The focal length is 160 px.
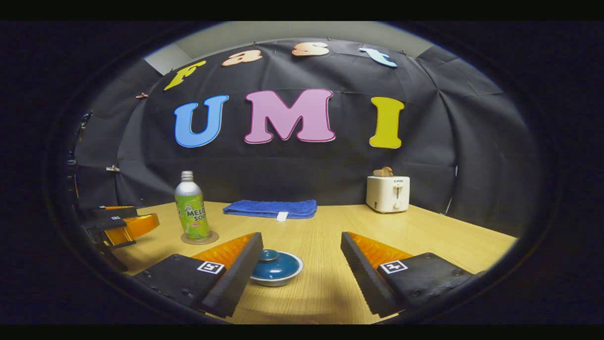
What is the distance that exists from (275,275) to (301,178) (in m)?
0.54

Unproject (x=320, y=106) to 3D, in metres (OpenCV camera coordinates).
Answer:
(0.077, -0.300, 0.610)

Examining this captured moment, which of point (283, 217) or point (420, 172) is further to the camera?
point (420, 172)

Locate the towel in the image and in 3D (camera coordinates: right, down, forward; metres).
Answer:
(270, 208), at (-0.123, 0.169, 0.582)

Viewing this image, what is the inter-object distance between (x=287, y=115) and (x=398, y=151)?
530 millimetres

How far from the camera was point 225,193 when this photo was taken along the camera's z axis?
0.68 m

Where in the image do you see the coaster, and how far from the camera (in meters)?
(212,238), 0.299 meters

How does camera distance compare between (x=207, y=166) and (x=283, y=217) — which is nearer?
(x=283, y=217)

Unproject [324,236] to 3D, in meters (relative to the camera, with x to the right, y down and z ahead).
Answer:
(0.056, 0.185, 0.353)

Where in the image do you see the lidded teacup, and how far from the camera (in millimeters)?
(276, 266), 156 millimeters

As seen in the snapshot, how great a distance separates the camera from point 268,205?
2.040 ft

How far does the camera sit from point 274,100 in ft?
1.99

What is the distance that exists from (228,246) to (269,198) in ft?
1.95

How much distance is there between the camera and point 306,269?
0.682 ft

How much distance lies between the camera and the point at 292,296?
0.14m

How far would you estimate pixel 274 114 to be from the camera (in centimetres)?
61.6

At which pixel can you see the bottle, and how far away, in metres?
(192, 206), 0.267 metres

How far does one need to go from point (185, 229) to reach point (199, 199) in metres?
0.09

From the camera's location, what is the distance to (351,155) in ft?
2.14

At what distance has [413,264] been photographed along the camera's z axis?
5.8 centimetres
